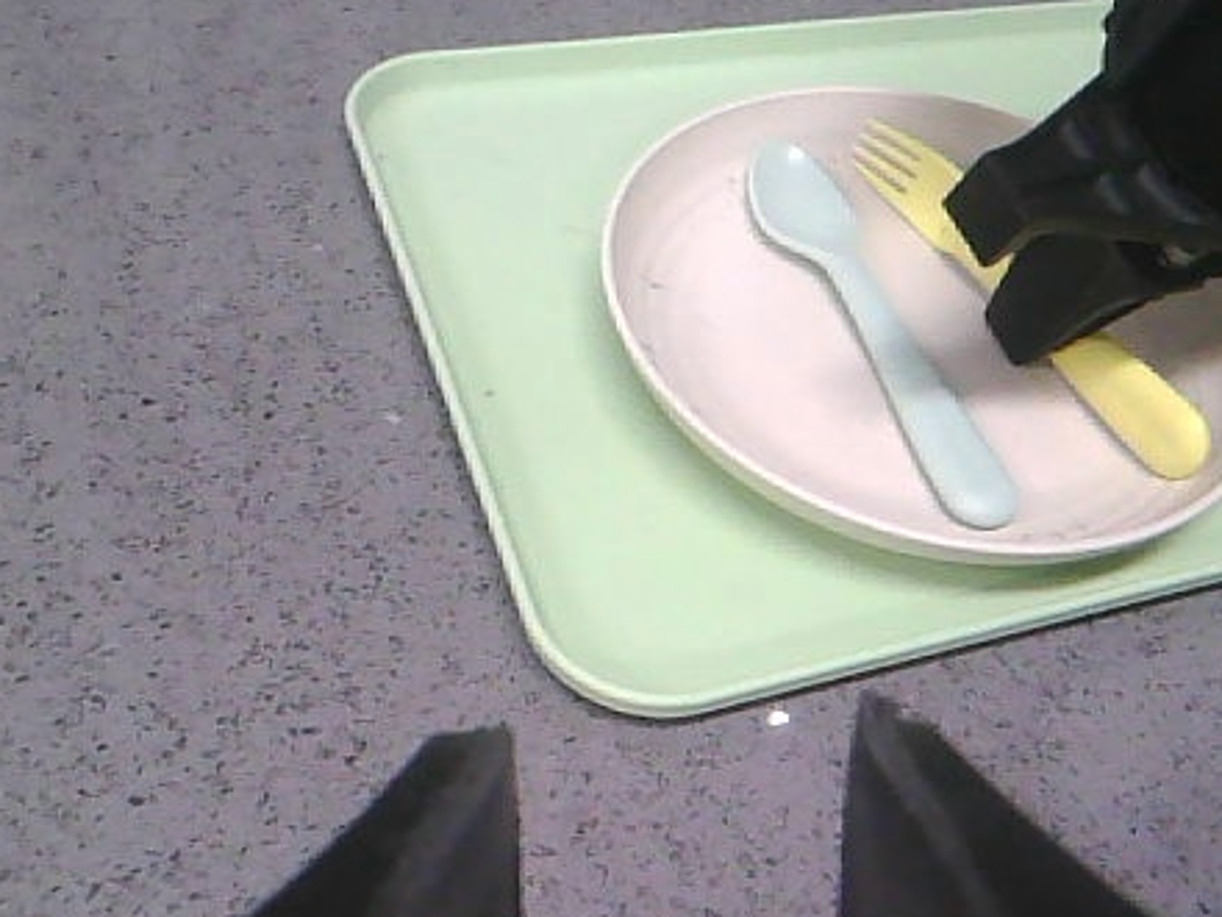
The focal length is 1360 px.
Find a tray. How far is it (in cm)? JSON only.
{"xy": [667, 587], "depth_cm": 34.7}
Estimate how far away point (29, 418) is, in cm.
35.6
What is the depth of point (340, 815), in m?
0.297
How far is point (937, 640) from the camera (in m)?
0.332
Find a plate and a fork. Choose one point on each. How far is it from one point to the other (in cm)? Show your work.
Plate: at (737, 334), depth ~ 40.7 cm
Fork: at (1151, 418), depth ~ 37.9 cm
Offset across the image ~ 11.7 cm
Depth offset = 40.7 - 37.9 = 2.8 cm
Distance = sqrt(offset across the image**2 + depth offset**2) = sqrt(11.7**2 + 2.8**2) = 12.0 cm
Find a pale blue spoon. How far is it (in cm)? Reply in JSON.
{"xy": [804, 212], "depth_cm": 43.4}
